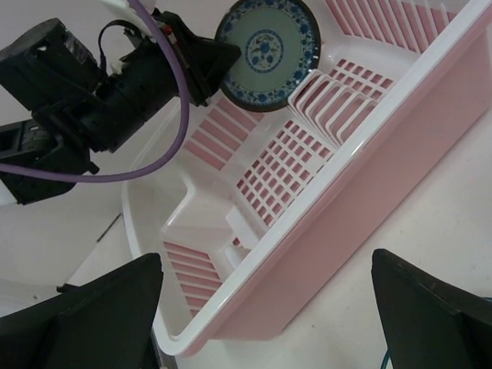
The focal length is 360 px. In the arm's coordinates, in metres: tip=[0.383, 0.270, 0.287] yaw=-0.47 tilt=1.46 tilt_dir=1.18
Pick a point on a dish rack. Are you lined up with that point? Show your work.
Dish rack: at (268, 199)
Going straight down, the gripper lands at: (437, 353)
Gap right in the picture ≈ -0.175 m
Gap up in the picture ≈ 0.226 m
Picture right, in the arm's axes = (cos(yaw), sin(yaw)) = (cos(-0.47), sin(-0.47)) = (0.892, -0.453)
Picture up, in the arm's axes = (-sin(yaw), cos(yaw)) = (0.453, 0.892)
Move = gap right * picture right + gap up * picture up = -0.175 * (0.892, -0.453) + 0.226 * (0.453, 0.892) = (-0.054, 0.281) m
Target = tip + move = (0.383, 0.270) + (-0.054, 0.281) = (0.329, 0.551) m
Distance to move = sqrt((-0.054)^2 + 0.281^2) = 0.286 m
Lined up (within 0.02 m)? 0.286 >= 0.02, so no
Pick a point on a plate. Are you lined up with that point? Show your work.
Plate: at (272, 25)
Going straight down, the gripper lands at: (437, 353)
Gap right in the picture ≈ -0.069 m
Gap up in the picture ≈ 0.370 m
Picture right, in the arm's axes = (cos(yaw), sin(yaw)) = (cos(-0.47), sin(-0.47)) = (0.892, -0.453)
Picture up, in the arm's axes = (-sin(yaw), cos(yaw)) = (0.453, 0.892)
Move = gap right * picture right + gap up * picture up = -0.069 * (0.892, -0.453) + 0.370 * (0.453, 0.892) = (0.106, 0.361) m
Target = tip + move = (0.383, 0.270) + (0.106, 0.361) = (0.489, 0.631) m
Distance to move = sqrt(0.106^2 + 0.361^2) = 0.376 m
Lined up (within 0.02 m)? 0.376 >= 0.02, so no
